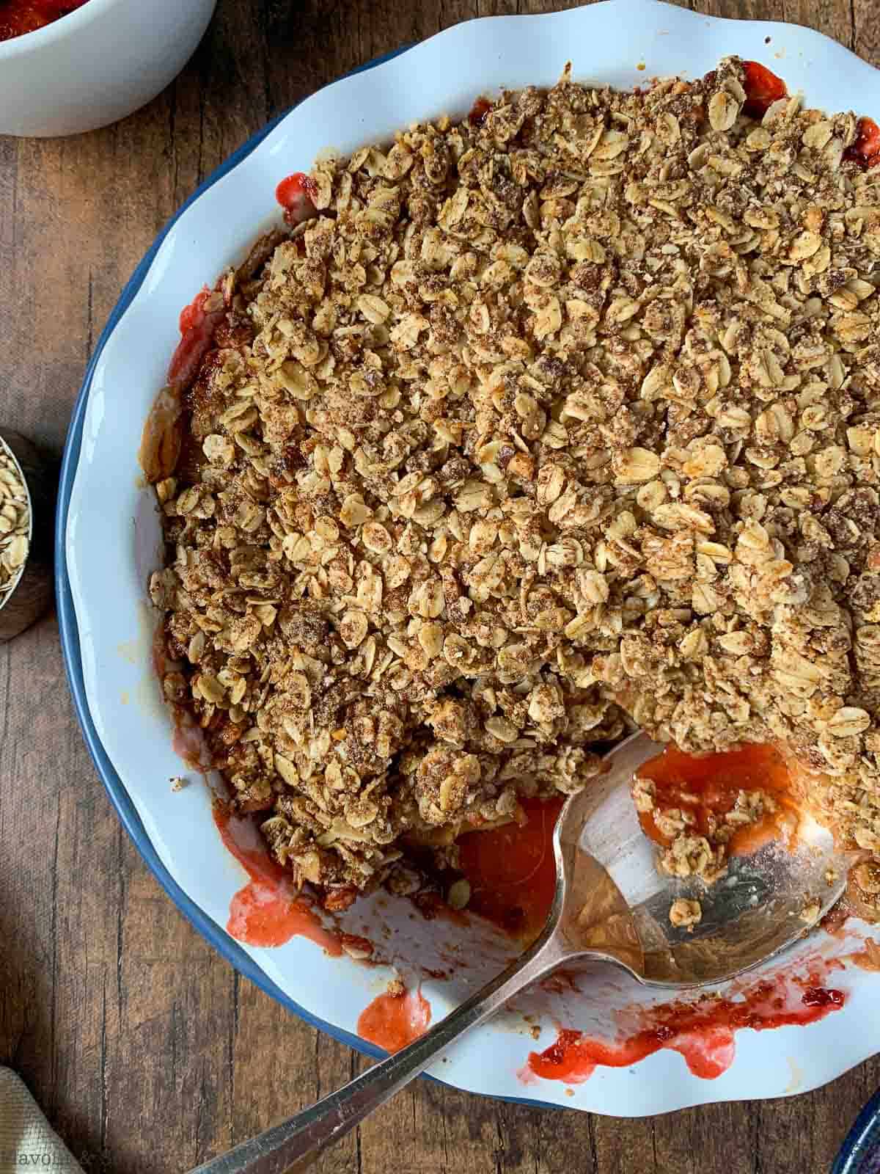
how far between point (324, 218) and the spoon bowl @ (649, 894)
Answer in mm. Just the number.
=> 176
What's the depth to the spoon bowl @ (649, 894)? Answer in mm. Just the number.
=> 391
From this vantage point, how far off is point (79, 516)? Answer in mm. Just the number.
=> 362
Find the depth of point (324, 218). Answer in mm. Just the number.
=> 370
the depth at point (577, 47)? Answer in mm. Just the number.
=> 368
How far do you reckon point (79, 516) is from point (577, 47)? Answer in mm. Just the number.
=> 153
